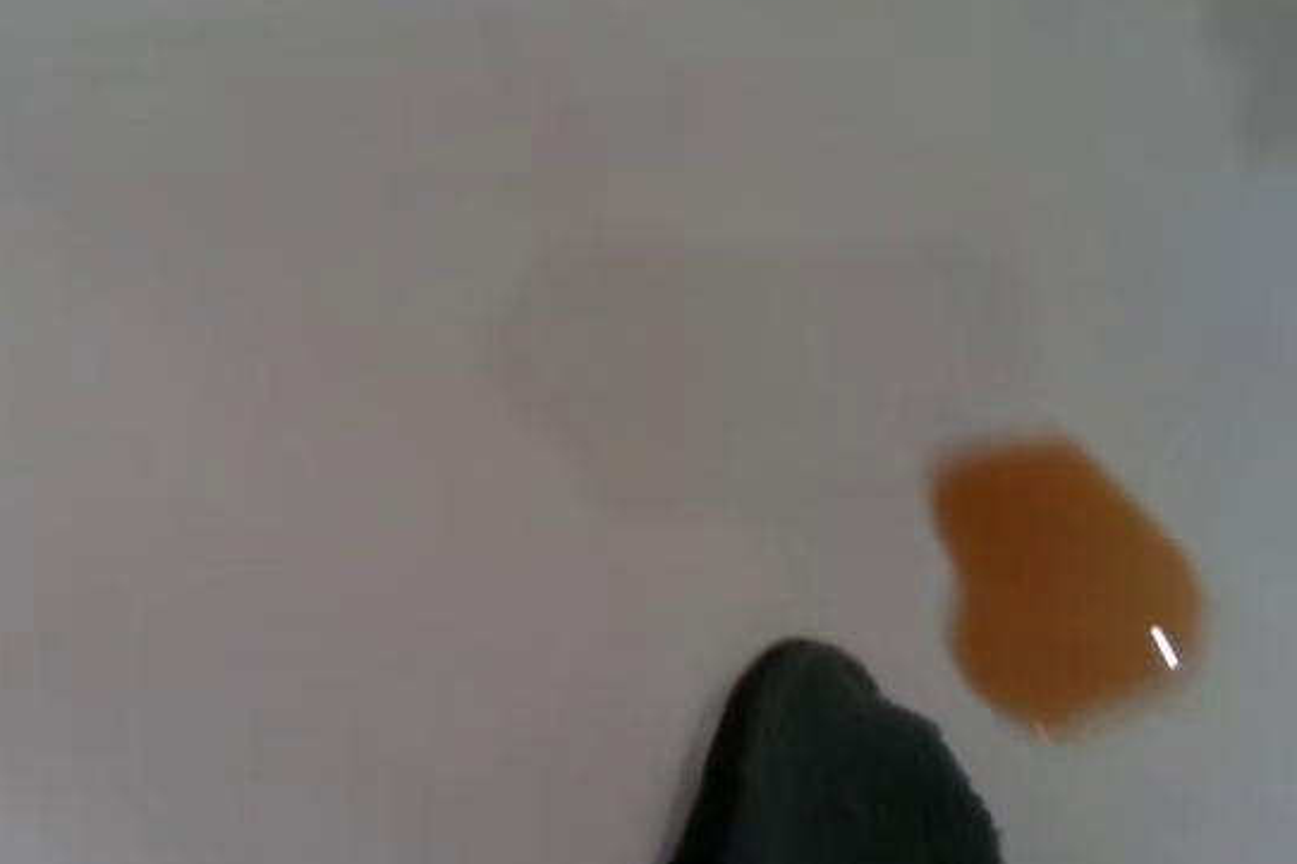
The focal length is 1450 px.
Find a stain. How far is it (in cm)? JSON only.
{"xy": [1058, 570], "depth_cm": 26.5}
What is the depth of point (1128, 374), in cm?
28.9
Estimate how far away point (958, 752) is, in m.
0.245
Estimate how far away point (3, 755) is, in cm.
24.7
